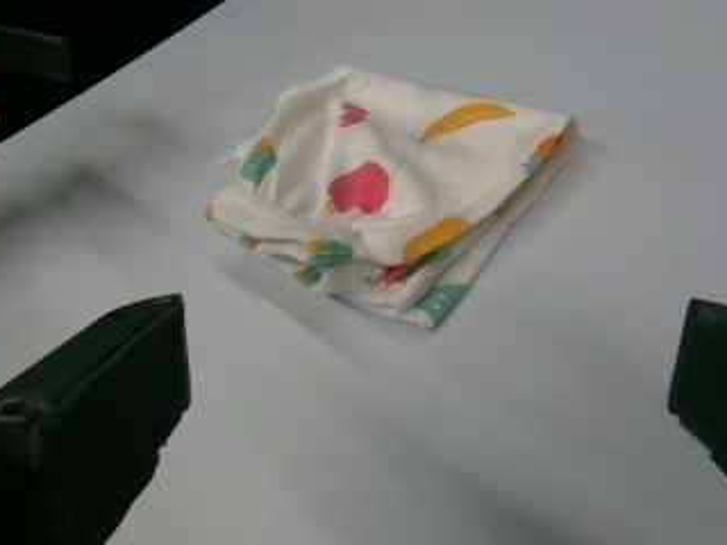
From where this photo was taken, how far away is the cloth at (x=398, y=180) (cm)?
Along the camera's viewing axis, the cloth at (x=398, y=180) is 22 cm out.
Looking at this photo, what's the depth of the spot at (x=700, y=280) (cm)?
The spot at (x=700, y=280) lies at roughly 17 cm from the camera.
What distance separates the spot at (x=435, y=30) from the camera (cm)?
Measured from the camera, the spot at (x=435, y=30) is 36 cm away.
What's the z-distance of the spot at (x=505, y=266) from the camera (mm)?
The spot at (x=505, y=266) is at a depth of 197 mm.
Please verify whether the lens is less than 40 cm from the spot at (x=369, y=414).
Yes
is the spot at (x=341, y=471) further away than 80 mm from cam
Yes
